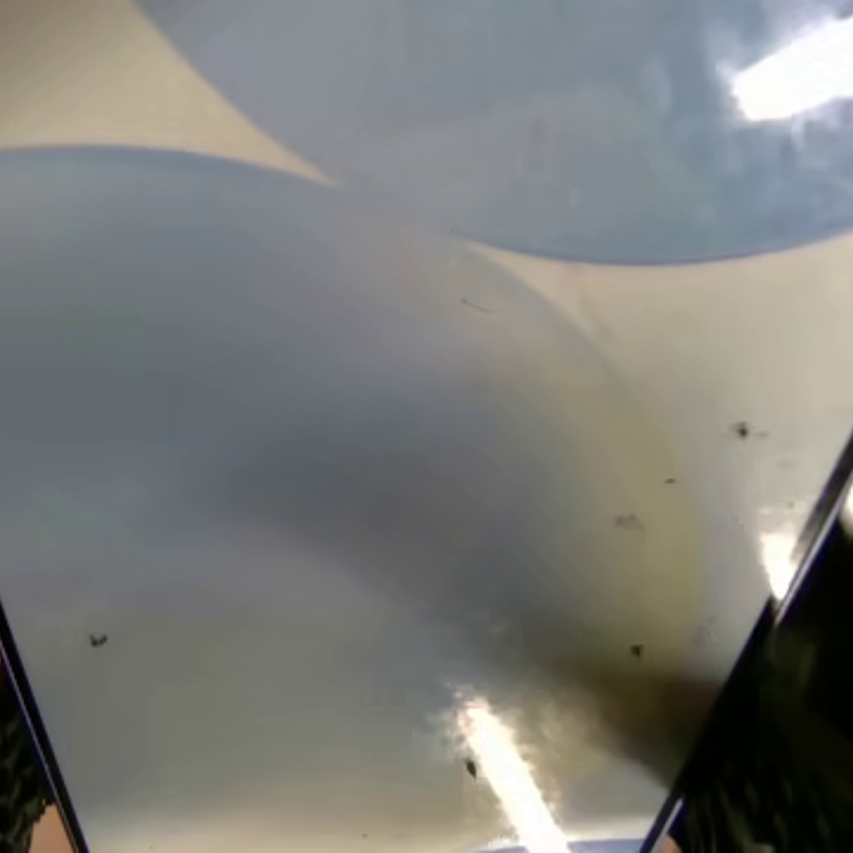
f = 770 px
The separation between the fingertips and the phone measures 4.9 centimetres.
